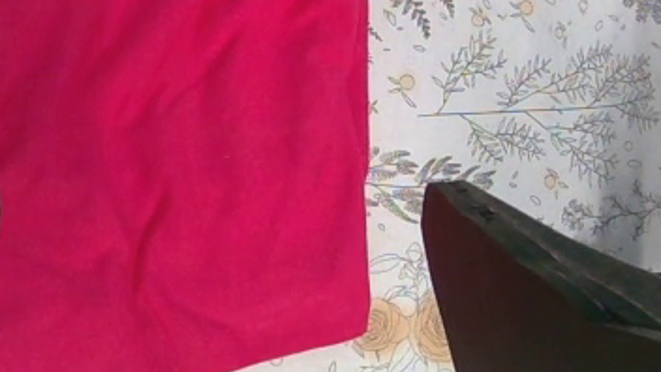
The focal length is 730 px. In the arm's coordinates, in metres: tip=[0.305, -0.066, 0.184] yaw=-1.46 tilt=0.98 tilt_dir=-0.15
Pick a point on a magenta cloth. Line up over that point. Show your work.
Magenta cloth: at (134, 49)
Going straight down, the gripper lands at: (75, 167)
Offset right in the picture: about 0.024 m
Offset up in the picture: about 0.048 m
Picture right, in the arm's axes = (cos(yaw), sin(yaw)) = (cos(-1.46), sin(-1.46)) = (0.111, -0.994)
Picture up, in the arm's axes = (-sin(yaw), cos(yaw)) = (0.994, 0.111)
Move = offset right * picture right + offset up * picture up = 0.024 * (0.111, -0.994) + 0.048 * (0.994, 0.111) = (0.050, -0.019) m
Goal = tip + move = (0.305, -0.066) + (0.050, -0.019) = (0.355, -0.085) m
Length of the move = sqrt(0.050^2 + (-0.019)^2) = 0.053 m
Lined up before moving (within 0.02 m)? 0.053 >= 0.02, so no
